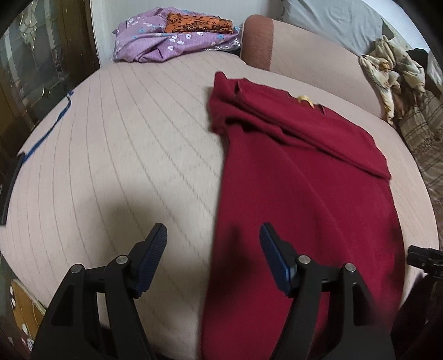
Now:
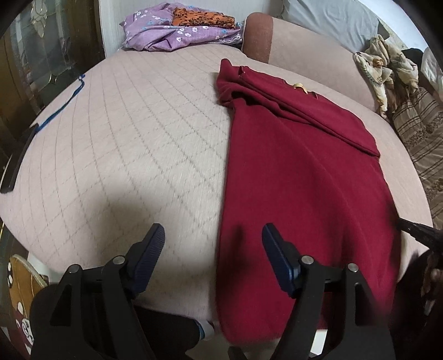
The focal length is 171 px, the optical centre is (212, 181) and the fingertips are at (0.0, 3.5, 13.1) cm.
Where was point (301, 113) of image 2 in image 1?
[306, 137]
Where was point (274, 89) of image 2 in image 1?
[275, 107]
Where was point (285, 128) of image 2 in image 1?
[286, 159]
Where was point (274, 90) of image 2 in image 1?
[275, 110]
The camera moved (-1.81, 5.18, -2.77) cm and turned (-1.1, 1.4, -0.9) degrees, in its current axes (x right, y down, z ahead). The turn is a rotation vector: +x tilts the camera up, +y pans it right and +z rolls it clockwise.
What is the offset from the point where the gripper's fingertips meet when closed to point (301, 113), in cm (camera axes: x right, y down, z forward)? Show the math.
Same point in image 1: (306, 137)
Lens distortion: too large to triangulate
Depth ≈ 25.5 cm
Right of the camera ≈ 15.7 cm
Down from the camera ≈ -11.9 cm
Offset = (right, down, depth) − fingertips = (15.7, -11.9, 25.5) − (0.0, 3.5, 13.1) = (15.7, -15.4, 12.4) cm
Would the fingertips close on that exact spot? no
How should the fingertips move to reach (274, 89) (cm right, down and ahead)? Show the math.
Same point in image 1: (275, 107)
Lens distortion: too large to triangulate
Depth ≈ 26.1 cm
Right of the camera ≈ 11.1 cm
Down from the camera ≈ -16.6 cm
Offset = (right, down, depth) − fingertips = (11.1, -16.6, 26.1) − (0.0, 3.5, 13.1) = (11.1, -20.1, 13.0) cm
Would the fingertips close on that exact spot? no
